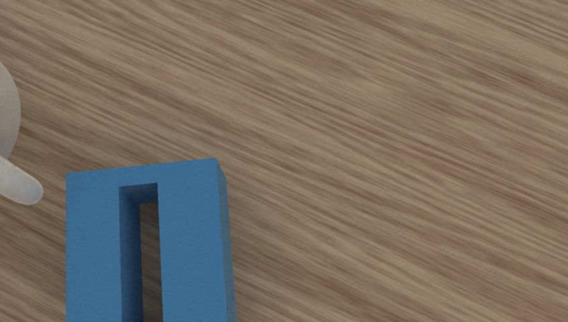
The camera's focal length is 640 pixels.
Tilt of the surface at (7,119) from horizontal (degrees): 90
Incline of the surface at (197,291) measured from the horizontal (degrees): 0
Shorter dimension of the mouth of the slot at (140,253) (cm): 1.5
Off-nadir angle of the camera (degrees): 16
